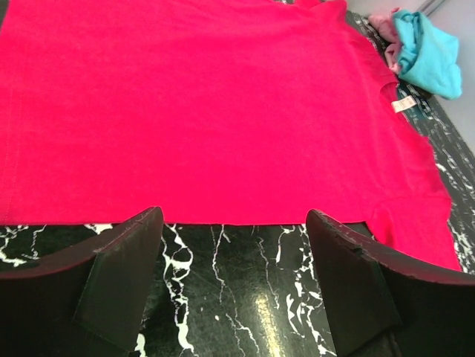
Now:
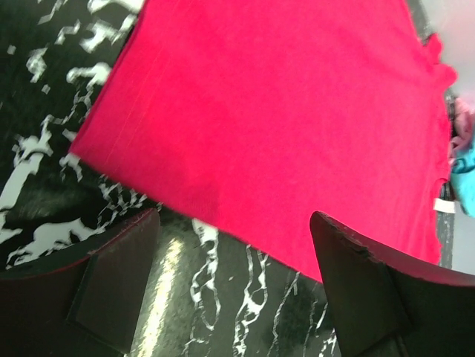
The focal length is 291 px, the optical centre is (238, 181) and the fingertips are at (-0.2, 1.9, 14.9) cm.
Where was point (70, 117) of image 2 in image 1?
out of view
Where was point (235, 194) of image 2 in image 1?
[123, 193]
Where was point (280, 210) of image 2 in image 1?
[176, 187]
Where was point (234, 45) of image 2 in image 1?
[74, 104]
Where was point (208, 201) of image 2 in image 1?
[98, 207]
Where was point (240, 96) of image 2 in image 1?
[95, 131]
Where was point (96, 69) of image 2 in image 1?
out of view
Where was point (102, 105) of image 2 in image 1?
out of view
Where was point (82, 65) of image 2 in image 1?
out of view
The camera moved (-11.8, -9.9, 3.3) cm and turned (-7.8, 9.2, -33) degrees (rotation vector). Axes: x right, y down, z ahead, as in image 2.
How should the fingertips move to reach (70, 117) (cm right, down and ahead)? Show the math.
Match in image 1: out of view, so can't triangulate
Depth ≈ 13.1 cm
Right of the camera = (x − centre x) × depth ÷ focal length = (70 − 238) × 13.1 ÷ 291 = -7.6 cm
Down from the camera = (y − centre y) × depth ÷ focal length = (117 − 181) × 13.1 ÷ 291 = -2.9 cm
From the fingertips = (right, down, depth) − fingertips = (-7.6, -2.9, 13.1) − (-0.2, 1.9, 14.9) = (-7.4, -4.8, -1.8) cm
If I closed now, would that point be between the fingertips? no
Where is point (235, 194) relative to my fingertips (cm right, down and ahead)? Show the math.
Match in image 1: (123, 193)
Lens distortion: small
With the camera's turn undone = (123, 193) rotated by (7.8, -9.2, 33) degrees = (90, 69)
Parallax in x = 90 − 235 = -145 px
Pixels from centre = 90 − 238 = -148 px
Depth = (focal length × move right − pixels from centre × move ahead) ÷ parallax = (291 × (-11.8) − (-148) × 3.3) ÷ (-145) = (-3433.8 − (-488.4)) ÷ (-145) = -2945.4 ÷ (-145) = 20.3 cm
Right of the camera = (x − centre x) × depth ÷ focal length = (235 − 238) × 20.3 ÷ 291 = -0.2 cm
Down from the camera = (y − centre y) × depth ÷ focal length = (194 − 181) × 20.3 ÷ 291 = 0.9 cm
From the fingertips = (right, down, depth) − fingertips = (-0.2, 0.9, 20.3) − (-0.2, 1.9, 14.9) = (0.0, -1.0, 5.4) cm
If I closed now, would that point be between the fingertips? no
